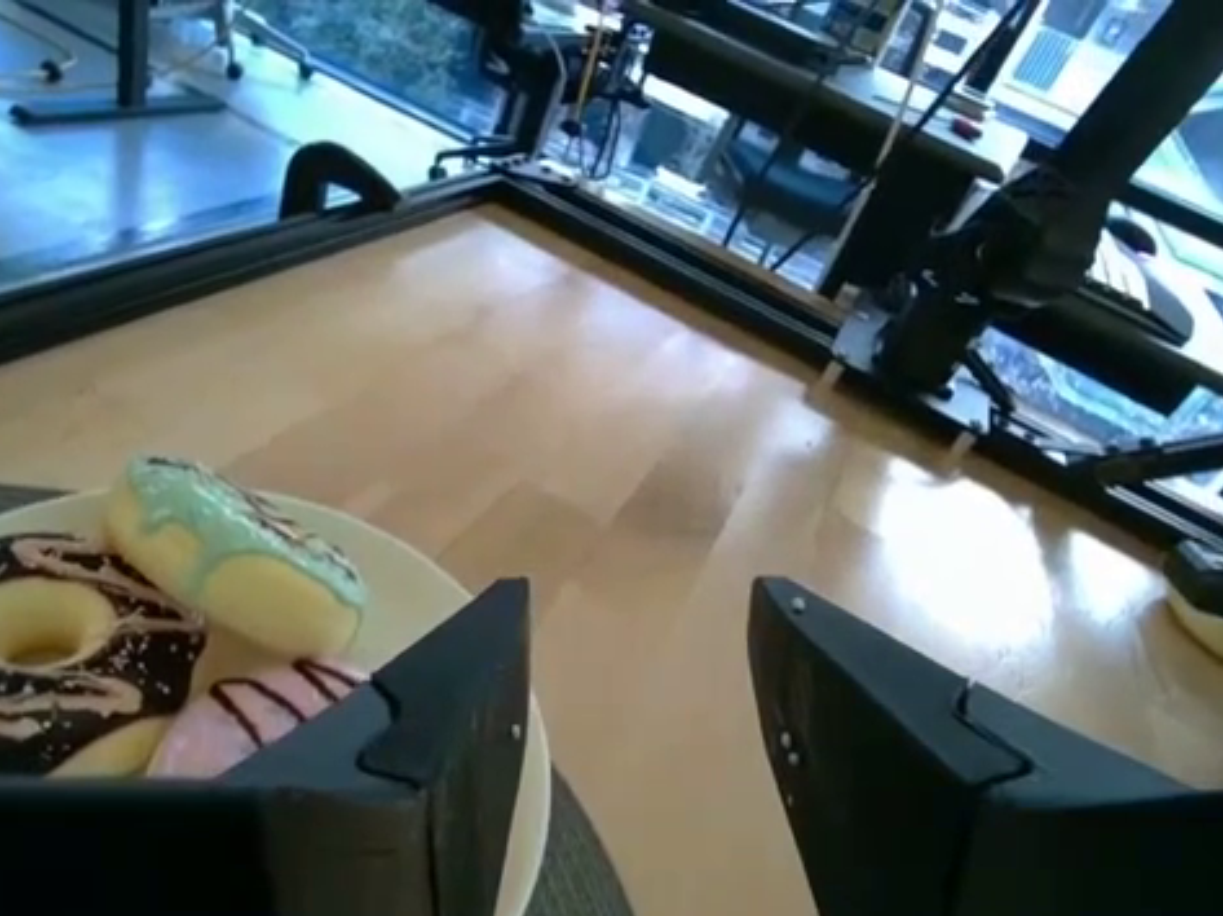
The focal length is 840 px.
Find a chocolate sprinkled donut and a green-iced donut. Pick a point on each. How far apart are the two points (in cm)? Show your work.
Chocolate sprinkled donut: at (21, 650), depth ~ 21.8 cm
Green-iced donut: at (239, 547), depth ~ 21.7 cm
Difference across the image ~ 6.4 cm
Depth difference = 21.8 - 21.7 = 0.1 cm
Straight-line distance = sqrt(difference across the image**2 + depth difference**2) = sqrt(6.4**2 + 0.1**2) = 6.4 cm
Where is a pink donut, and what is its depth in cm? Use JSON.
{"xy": [239, 725], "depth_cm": 21.2}
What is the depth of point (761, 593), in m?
0.102
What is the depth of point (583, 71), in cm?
208.2
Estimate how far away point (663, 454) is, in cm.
46.6
